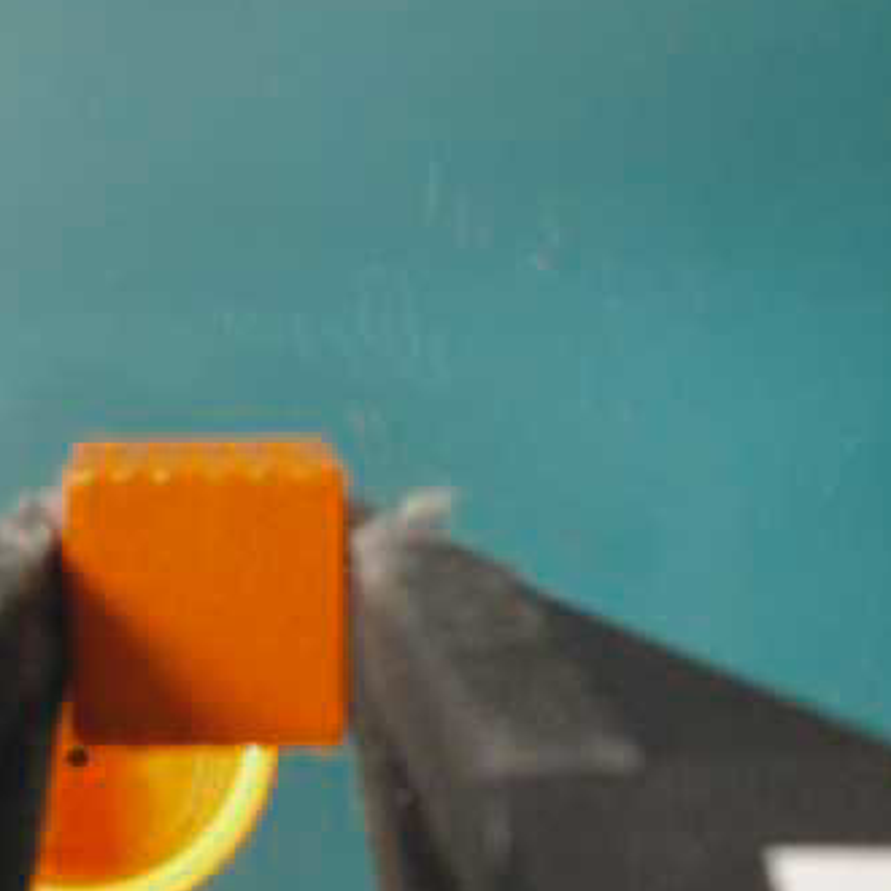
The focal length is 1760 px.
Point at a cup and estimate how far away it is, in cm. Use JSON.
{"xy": [155, 816], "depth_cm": 28.2}
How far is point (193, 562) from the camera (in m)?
0.14
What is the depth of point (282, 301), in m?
0.33
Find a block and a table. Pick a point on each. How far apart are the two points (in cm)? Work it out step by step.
Block: pixel (203, 589), depth ~ 13.8 cm
Table: pixel (668, 120), depth ~ 34.8 cm
Difference across the image ~ 11.9 cm
Depth difference = 34.8 - 13.8 = 21.0 cm
Total distance = sqrt(difference across the image**2 + depth difference**2) = sqrt(11.9**2 + 21.0**2) = 24.1 cm
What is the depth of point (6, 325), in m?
0.33
